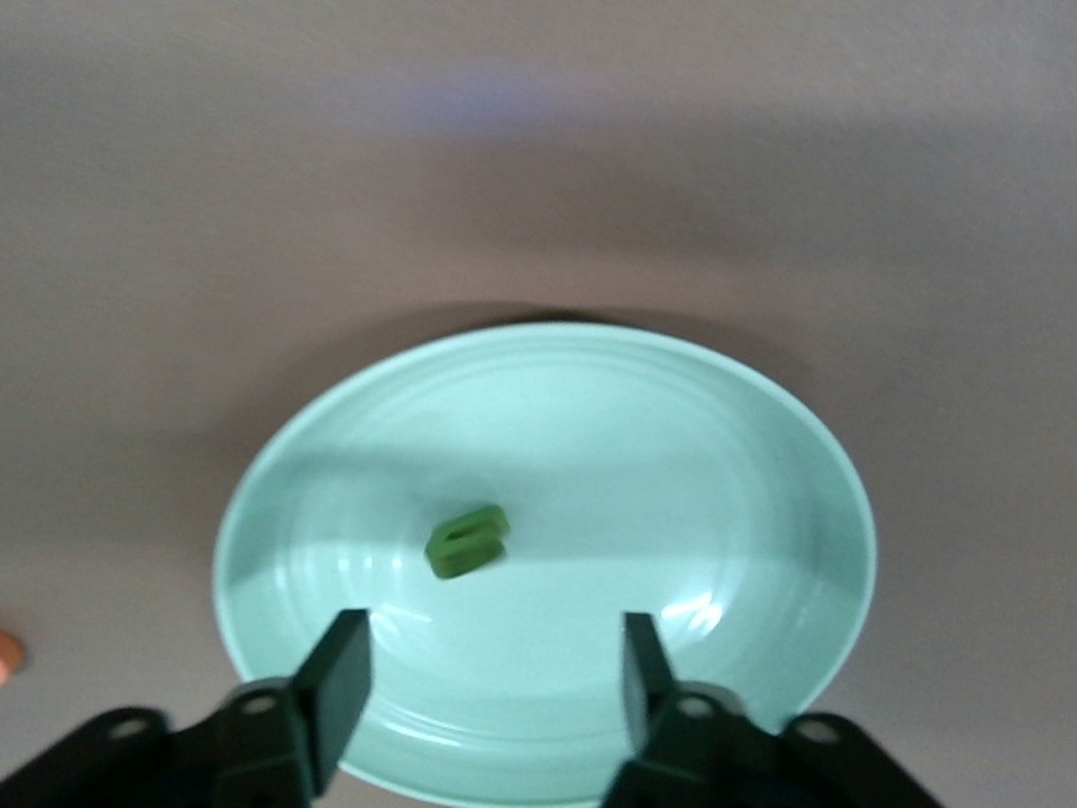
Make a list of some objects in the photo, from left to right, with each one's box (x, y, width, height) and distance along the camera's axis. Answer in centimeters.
light turquoise plate: [214, 323, 661, 483], 20.0 cm
small green object: [426, 505, 84, 74], 19.3 cm

